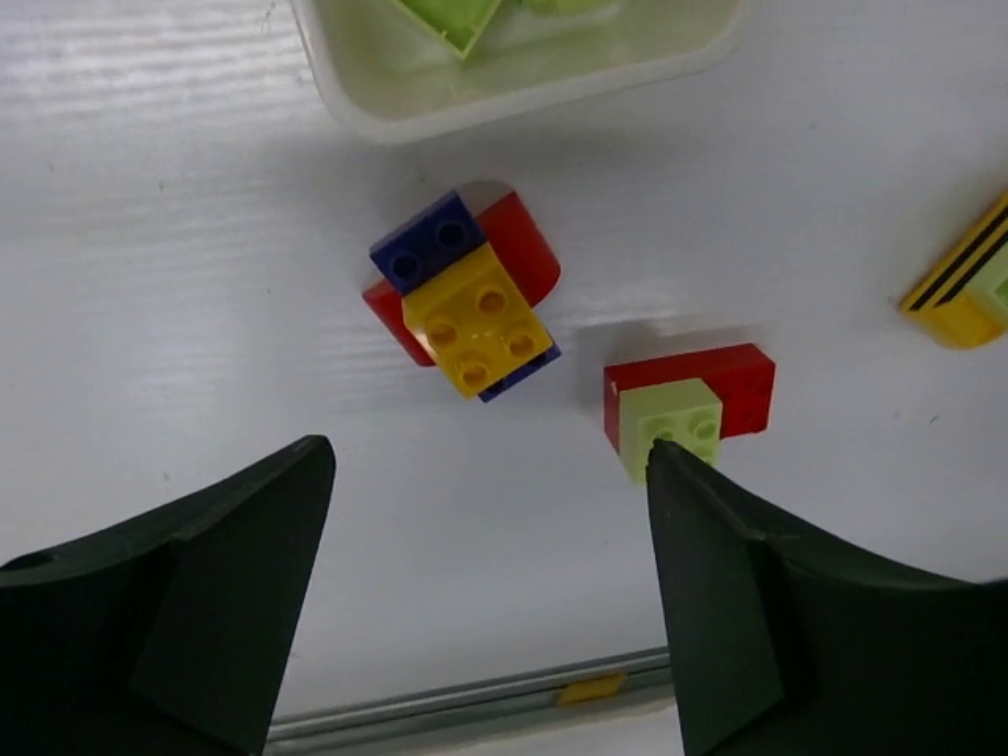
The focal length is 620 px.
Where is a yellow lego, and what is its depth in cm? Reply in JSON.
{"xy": [470, 315], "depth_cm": 17.3}
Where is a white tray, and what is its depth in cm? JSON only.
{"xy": [386, 79], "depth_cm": 15.4}
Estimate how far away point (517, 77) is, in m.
0.148
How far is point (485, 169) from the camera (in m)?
0.201
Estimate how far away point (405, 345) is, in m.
0.219
